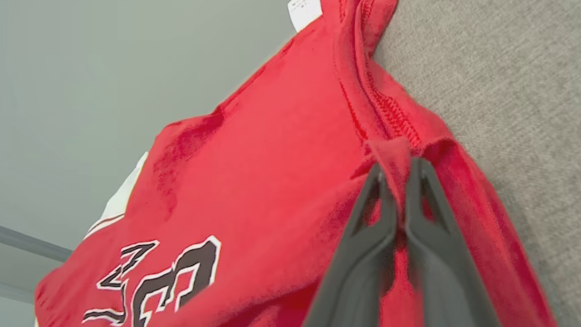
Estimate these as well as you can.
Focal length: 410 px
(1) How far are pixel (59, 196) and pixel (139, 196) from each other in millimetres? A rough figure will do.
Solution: 781 millimetres.
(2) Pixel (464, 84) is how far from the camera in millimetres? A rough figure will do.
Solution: 141 millimetres.
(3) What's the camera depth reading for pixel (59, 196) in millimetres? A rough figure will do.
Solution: 1008 millimetres.
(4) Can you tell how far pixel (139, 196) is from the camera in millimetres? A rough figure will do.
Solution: 327 millimetres.
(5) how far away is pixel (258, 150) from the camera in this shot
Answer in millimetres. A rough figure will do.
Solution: 236 millimetres.
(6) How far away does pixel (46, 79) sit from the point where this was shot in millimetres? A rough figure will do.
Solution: 787 millimetres.
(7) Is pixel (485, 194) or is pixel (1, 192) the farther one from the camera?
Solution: Pixel (1, 192).
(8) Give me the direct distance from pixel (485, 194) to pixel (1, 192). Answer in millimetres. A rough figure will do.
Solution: 1106 millimetres.
